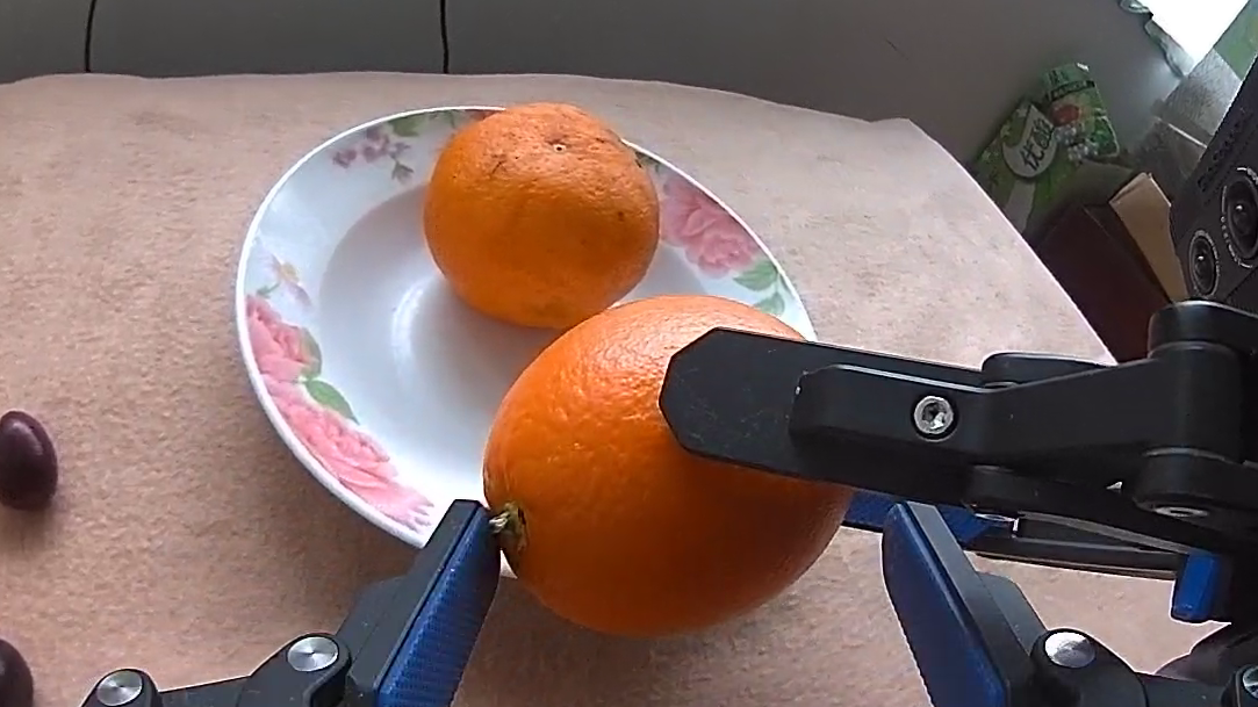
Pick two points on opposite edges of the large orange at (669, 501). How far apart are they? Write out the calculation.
Actual size ≈ 5.6 cm
Endpoints: (606, 311), (710, 625)
Apparent size = sqrt((710 - 606)^2 + (625 - 311)^2) = 331 px
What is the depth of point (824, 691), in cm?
18.0
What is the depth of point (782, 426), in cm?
9.3
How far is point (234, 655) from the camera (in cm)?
12.6
